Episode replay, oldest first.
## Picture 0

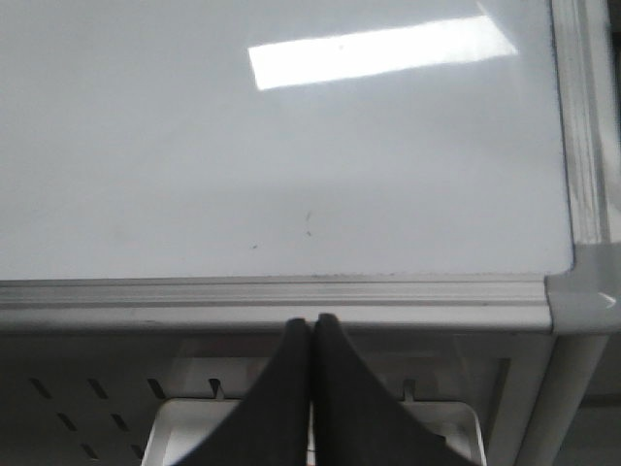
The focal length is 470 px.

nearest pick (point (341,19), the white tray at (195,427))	Point (341,19).
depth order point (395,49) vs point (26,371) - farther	Point (26,371).
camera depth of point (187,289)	18.6 cm.
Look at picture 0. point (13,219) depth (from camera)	20.5 cm.
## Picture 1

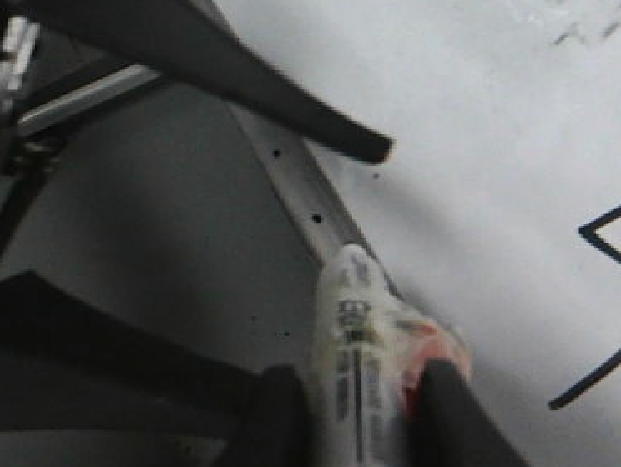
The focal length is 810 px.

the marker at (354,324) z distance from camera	12.0 cm.
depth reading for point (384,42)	26.1 cm.
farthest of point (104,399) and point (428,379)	Point (104,399).
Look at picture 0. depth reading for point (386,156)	18.8 cm.
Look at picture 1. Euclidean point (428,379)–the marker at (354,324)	1.7 cm.
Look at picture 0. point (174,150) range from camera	20.1 cm.
